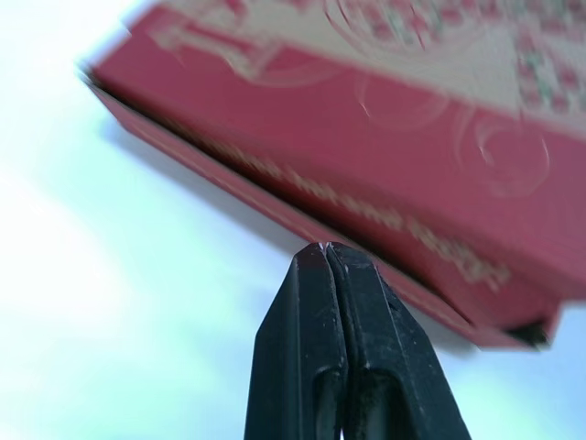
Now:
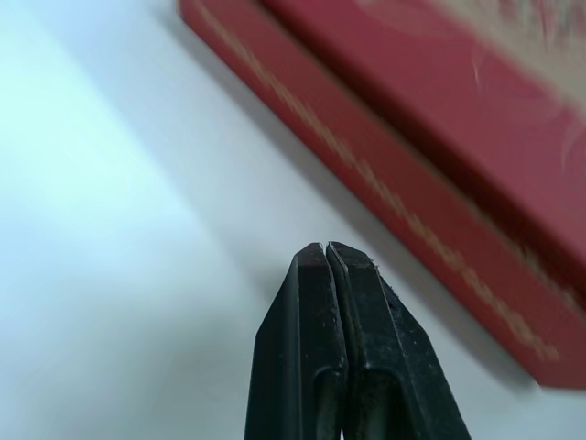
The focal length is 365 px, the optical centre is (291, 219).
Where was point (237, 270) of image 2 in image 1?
[247, 302]
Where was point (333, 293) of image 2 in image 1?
on the gripper
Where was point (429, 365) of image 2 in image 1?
on the gripper
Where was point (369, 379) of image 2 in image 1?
on the gripper
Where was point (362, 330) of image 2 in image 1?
on the gripper
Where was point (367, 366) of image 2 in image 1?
on the gripper
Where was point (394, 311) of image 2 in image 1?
on the gripper
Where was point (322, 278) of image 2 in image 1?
on the gripper
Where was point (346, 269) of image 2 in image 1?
on the gripper
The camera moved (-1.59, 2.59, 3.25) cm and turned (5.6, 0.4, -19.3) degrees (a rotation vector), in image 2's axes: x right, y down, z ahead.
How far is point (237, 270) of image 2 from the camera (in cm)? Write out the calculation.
Same point in image 1: (247, 302)
Lens distortion: small
Without the rotation = (247, 302) rotated by (-5.6, -0.4, 19.3) degrees = (212, 320)
Parallax in y = 320 - 270 = 50 px
Pixels from centre = 320 - 219 = 101 px
Depth = (focal length × move down - pixels from centre × move ahead) / parallax = (365 × 2.59 - 101 × 3.25) / 50 = (945.35 - 328.25) / 50 = 617.1 / 50 = 12.3 cm
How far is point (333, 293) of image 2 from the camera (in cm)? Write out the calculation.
Same point in image 1: it moves with the camera, so can't triangulate
Estimated depth ≈ 6.9 cm
